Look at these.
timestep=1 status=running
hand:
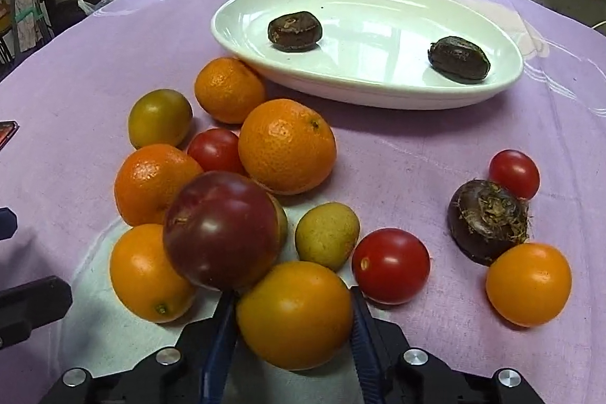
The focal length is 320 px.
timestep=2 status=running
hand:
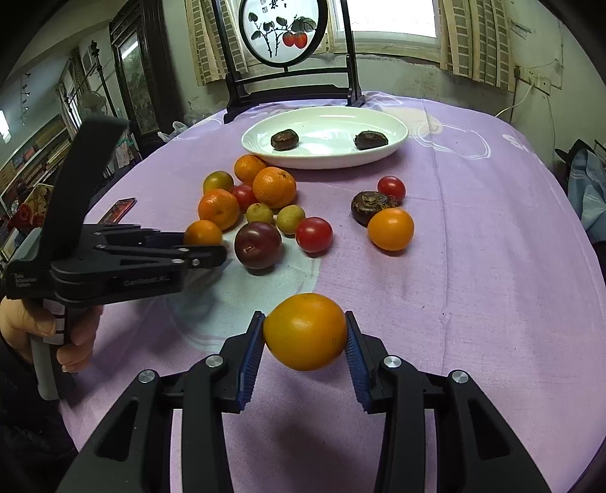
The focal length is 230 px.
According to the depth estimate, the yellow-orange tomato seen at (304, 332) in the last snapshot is 0.093m from the camera.
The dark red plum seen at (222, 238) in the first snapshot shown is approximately 0.038m in width.
